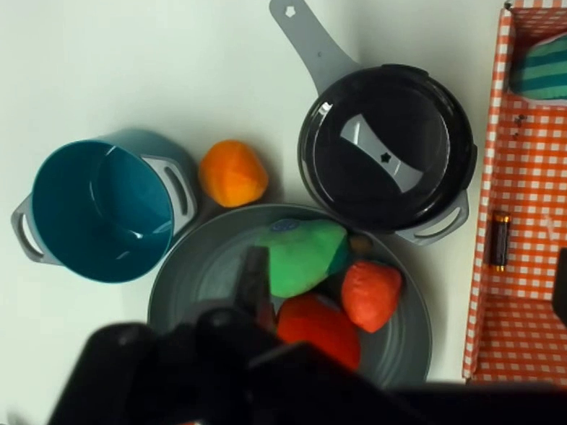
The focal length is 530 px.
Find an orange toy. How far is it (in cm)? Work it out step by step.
Pixel: (234, 176)
Edge pixels: (213, 146), (248, 202)
Size in the image = √((248 - 213)² + (202 - 146)²) = 66 px
Actual size ≈ 5.4 cm
Depth = focal length · actual size / size in the image = 530 · 5.4 / 66 = 43.4 cm
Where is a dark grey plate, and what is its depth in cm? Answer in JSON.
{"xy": [198, 272], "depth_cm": 48.5}
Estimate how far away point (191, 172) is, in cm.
44.9
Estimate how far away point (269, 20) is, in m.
0.428
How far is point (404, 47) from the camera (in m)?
0.420
